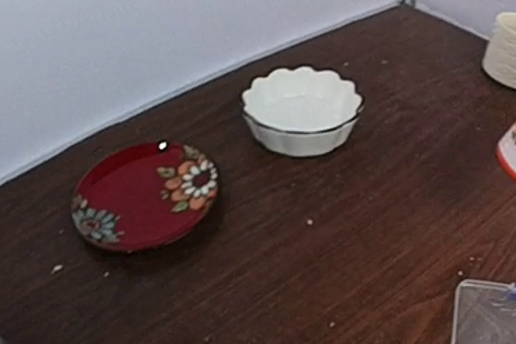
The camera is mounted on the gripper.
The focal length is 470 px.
Prompt: what depth is the white scalloped bowl at
A rough figure will do. Spell it out.
Response: Five hundred fifty-seven millimetres

Prompt: Would the white scalloped bowl make it through a 58 millimetres-wide passage? Yes or no?
Response: No

Prompt: Tell me the distance from the camera to the red flowered plate. A rough figure will do. Spell it out.
Response: Four hundred seventy-nine millimetres

Prompt: How far is the pill box lid from where the picture was taken? A rough figure will do. Spell it out.
Response: Three hundred forty-three millimetres

